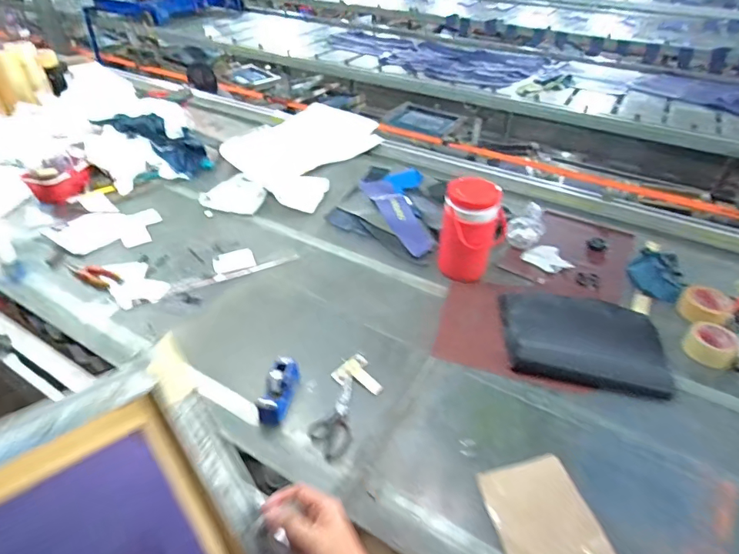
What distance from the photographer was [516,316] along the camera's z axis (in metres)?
1.096

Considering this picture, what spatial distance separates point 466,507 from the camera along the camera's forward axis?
2.489 ft

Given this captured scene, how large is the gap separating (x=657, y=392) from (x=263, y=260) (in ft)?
3.288

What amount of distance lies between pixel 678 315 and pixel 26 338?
4.909ft

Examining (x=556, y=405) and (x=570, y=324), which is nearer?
(x=556, y=405)

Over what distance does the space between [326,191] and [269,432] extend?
972 millimetres

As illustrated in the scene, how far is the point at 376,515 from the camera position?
0.753m

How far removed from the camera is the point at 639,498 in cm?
76.9

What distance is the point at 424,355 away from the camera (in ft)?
3.362

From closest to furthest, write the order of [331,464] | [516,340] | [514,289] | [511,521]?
[511,521] < [331,464] < [516,340] < [514,289]

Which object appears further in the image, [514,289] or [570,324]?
[514,289]

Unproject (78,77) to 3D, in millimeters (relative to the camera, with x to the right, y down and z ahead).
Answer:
(-1481, -1015, 2294)

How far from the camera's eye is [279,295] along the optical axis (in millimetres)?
1195

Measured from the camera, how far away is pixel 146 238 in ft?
4.574

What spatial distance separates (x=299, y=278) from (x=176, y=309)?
1.057ft

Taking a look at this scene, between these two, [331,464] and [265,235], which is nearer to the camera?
[331,464]

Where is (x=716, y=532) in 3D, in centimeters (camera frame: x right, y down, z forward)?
(54.7, 40.4, 71.2)

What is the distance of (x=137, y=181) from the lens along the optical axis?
167.3 centimetres

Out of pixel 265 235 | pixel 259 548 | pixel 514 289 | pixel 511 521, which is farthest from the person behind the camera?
pixel 265 235

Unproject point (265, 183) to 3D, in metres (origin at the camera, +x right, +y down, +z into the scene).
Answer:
(-0.388, -0.348, 1.677)

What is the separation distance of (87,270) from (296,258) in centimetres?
55.5

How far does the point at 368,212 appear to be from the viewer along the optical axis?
1503 mm

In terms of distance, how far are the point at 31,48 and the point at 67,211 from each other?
116.9 cm
